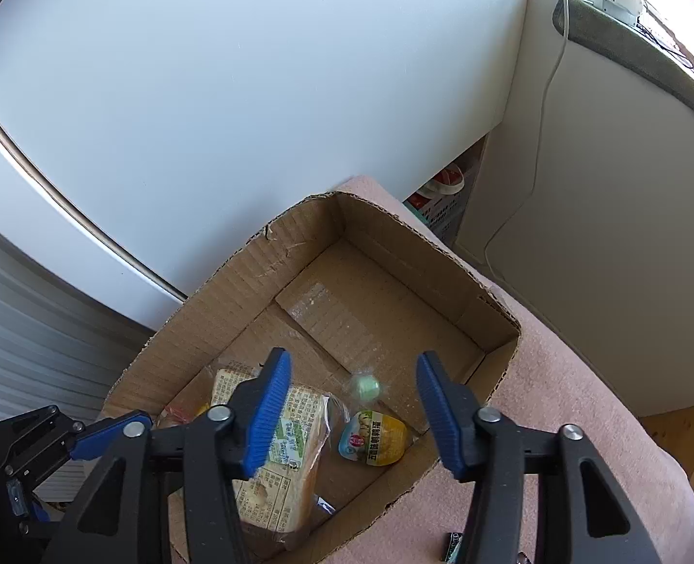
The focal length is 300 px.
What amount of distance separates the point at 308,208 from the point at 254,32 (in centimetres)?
13.1

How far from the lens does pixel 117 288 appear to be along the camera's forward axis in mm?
170

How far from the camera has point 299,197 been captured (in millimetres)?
269

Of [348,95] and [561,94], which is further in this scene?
[561,94]

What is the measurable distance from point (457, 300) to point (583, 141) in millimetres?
442

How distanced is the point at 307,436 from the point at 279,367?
0.271ft

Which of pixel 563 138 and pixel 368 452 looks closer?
pixel 368 452

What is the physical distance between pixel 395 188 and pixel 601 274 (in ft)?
1.652

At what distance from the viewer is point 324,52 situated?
17.2 cm

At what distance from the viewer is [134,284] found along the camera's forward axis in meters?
0.182

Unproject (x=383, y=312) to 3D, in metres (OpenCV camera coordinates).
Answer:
(0.027, 0.023, 0.219)

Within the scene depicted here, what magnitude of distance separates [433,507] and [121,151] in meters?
0.302

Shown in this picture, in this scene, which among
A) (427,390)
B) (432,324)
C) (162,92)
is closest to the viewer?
(427,390)

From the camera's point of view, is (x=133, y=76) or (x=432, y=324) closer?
(x=133, y=76)

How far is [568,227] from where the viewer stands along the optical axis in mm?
484

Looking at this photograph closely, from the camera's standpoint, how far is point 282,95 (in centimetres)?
18.0

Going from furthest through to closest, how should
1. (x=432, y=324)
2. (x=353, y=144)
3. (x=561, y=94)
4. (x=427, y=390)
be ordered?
1. (x=561, y=94)
2. (x=353, y=144)
3. (x=432, y=324)
4. (x=427, y=390)

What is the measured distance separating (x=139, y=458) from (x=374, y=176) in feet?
1.107

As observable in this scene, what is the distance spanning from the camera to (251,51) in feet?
0.452

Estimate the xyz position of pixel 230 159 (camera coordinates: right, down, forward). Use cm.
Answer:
(-8.3, -8.7, 18.9)

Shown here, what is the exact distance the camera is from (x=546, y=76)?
323 millimetres

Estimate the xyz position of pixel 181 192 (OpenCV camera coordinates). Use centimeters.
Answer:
(-11.4, -6.1, 17.6)

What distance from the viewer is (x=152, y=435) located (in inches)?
2.37
